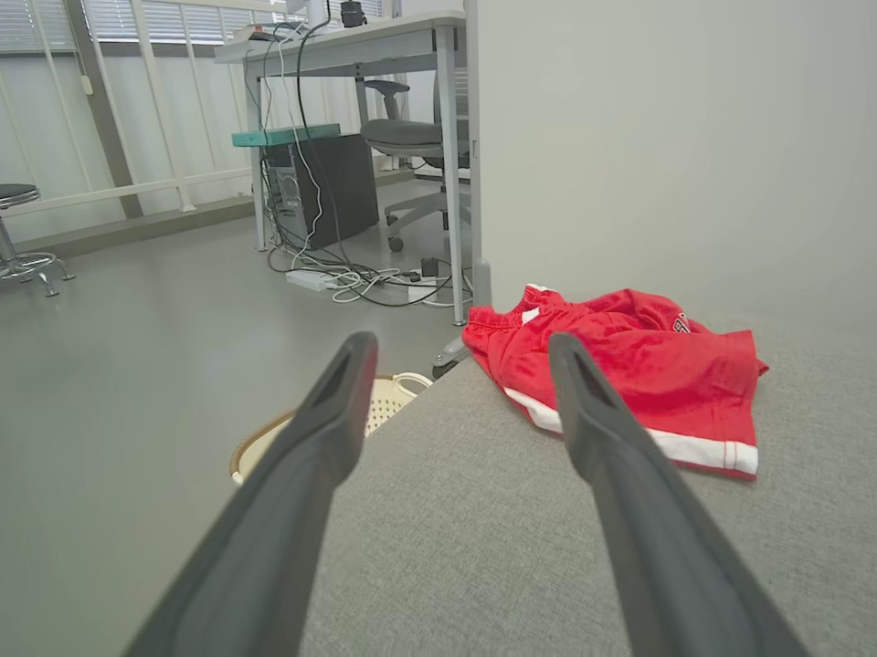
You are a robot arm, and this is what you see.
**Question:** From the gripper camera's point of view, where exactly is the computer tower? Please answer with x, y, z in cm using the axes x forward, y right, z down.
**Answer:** 188.3, -59.3, -68.2

